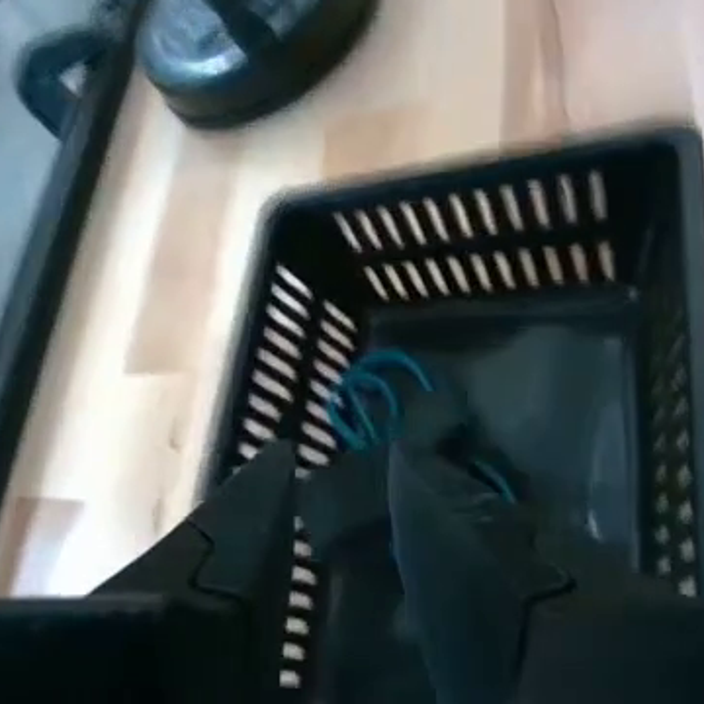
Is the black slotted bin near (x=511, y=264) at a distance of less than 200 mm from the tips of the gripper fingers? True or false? True
